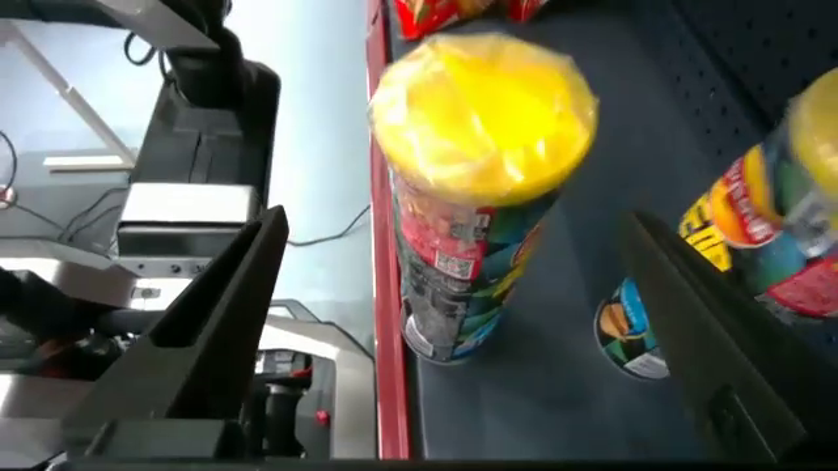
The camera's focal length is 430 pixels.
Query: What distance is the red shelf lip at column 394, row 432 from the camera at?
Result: 29.0 centimeters
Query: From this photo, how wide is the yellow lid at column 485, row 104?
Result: 6.6 centimeters
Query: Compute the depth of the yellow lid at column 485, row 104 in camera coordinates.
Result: 11.9 centimeters
